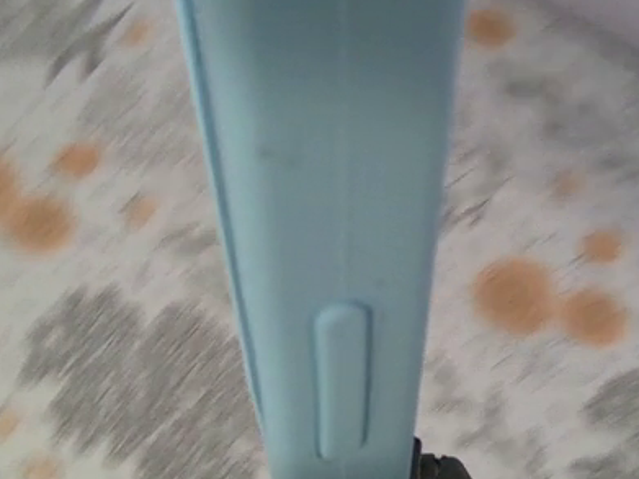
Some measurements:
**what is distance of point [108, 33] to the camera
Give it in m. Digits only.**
0.40

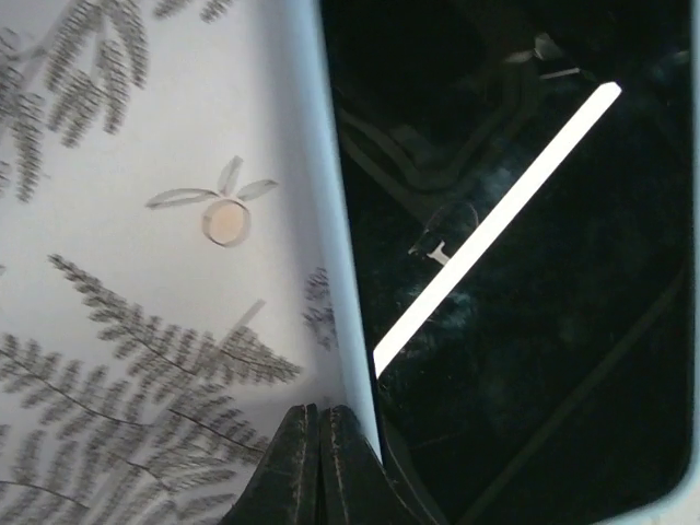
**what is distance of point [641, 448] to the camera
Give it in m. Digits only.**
0.12

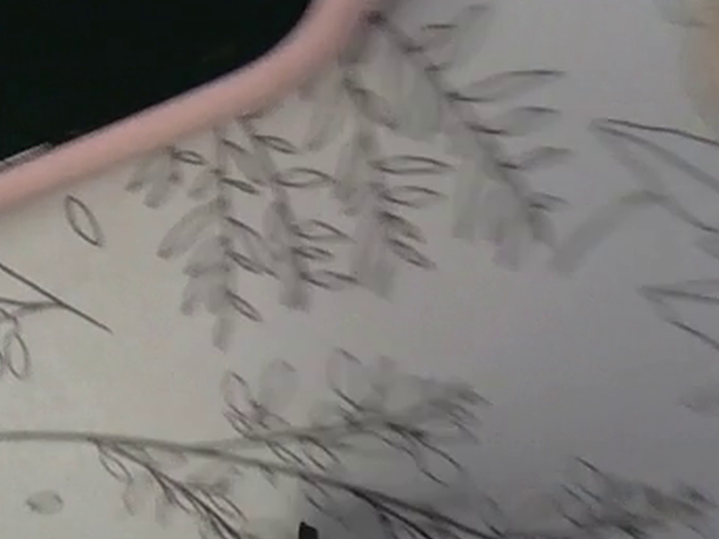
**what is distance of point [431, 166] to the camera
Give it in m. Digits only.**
0.09

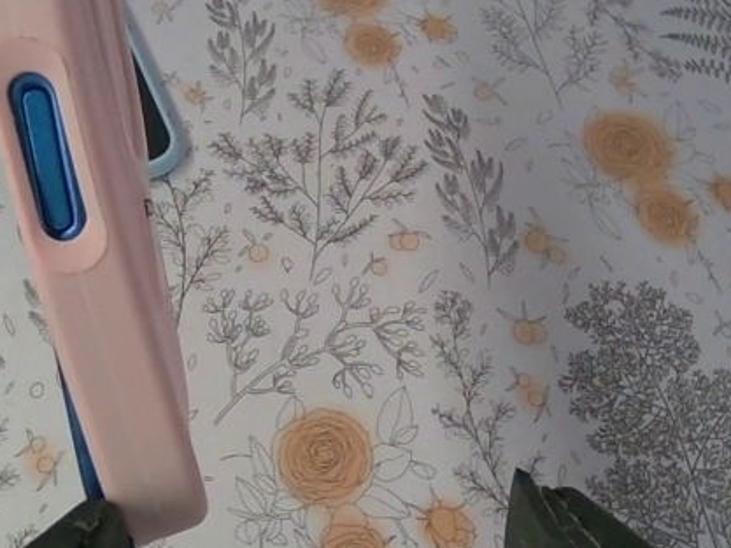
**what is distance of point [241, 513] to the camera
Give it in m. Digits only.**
0.29

